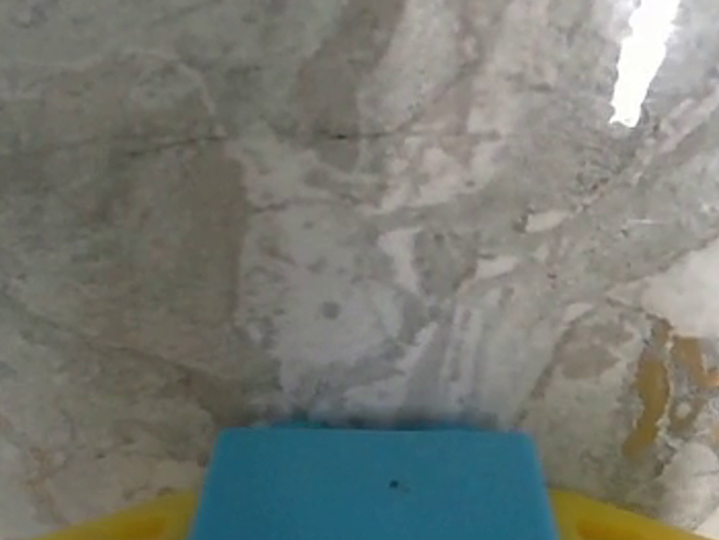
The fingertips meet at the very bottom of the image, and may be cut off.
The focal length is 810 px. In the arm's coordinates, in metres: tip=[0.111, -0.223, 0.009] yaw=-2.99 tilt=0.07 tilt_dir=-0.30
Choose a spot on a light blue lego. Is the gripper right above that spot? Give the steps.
Light blue lego: at (379, 526)
Where the gripper would land: (366, 534)
Gap right in the image ≈ 0.003 m
Gap up in the image ≈ 0.018 m
Image right, in the arm's axes = (cos(yaw), sin(yaw)) = (cos(-2.99), sin(-2.99)) = (-0.989, -0.151)
Image up, in the arm's axes = (-sin(yaw), cos(yaw)) = (0.151, -0.989)
Move = gap right × image right + gap up × image up = 0.003 × (-0.989, -0.151) + 0.018 × (0.151, -0.989) = (0.000, -0.018) m
Target = tip + move = (0.111, -0.223) + (0.000, -0.018) = (0.111, -0.241) m
Distance to move = √(0.000² + (-0.018)²) = 0.018 m
Lined up (within 0.02 m)? 0.018 < 0.02, so yes
